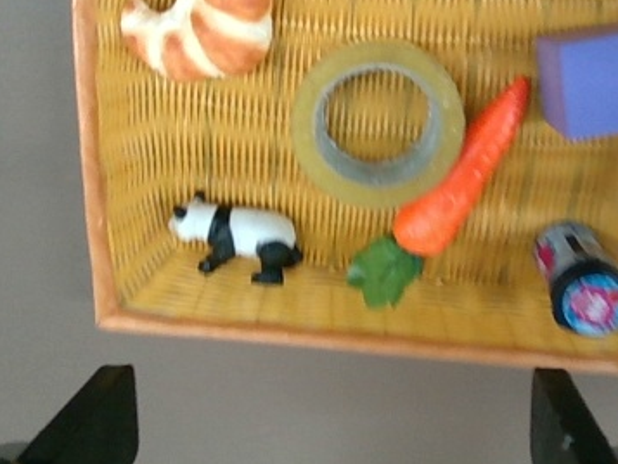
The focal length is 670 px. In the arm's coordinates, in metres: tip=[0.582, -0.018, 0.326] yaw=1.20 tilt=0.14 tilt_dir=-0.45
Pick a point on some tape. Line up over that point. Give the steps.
Tape: pixel (388, 182)
Where the gripper would land: (366, 138)
Gap right in the picture ≈ 0.015 m
Gap up in the picture ≈ -0.023 m
Picture right, in the arm's axes = (cos(yaw), sin(yaw)) = (cos(1.20), sin(1.20)) = (0.362, 0.932)
Picture up, in the arm's axes = (-sin(yaw), cos(yaw)) = (-0.932, 0.362)
Move = gap right × picture right + gap up × picture up = 0.015 × (0.362, 0.932) + (-0.023) × (-0.932, 0.362) = (0.027, 0.006) m
New position = tip + move = (0.582, -0.018) + (0.027, 0.006) = (0.609, -0.012) m
Length of the move = √(0.027² + 0.006²) = 0.028 m
Already lined up (within 0.02 m)? 0.028 ≥ 0.02, so no
